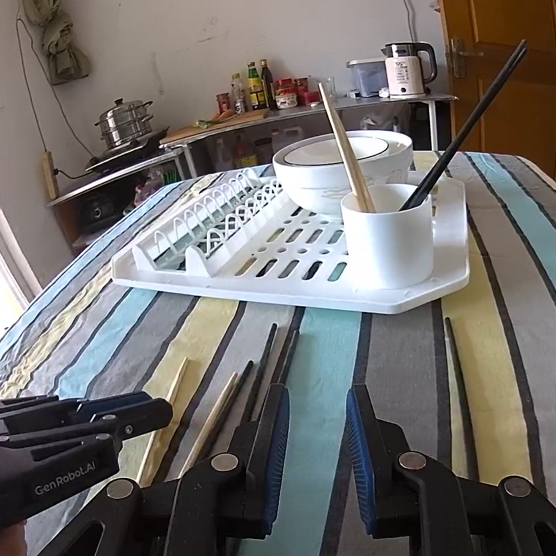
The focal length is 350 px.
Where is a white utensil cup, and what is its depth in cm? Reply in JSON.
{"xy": [390, 242], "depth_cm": 23.1}
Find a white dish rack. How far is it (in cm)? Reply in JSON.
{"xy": [240, 242], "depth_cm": 35.5}
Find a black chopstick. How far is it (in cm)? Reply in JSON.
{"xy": [428, 184], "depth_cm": 23.2}
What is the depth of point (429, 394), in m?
0.191
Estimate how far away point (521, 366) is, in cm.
19.0
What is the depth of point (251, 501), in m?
0.069
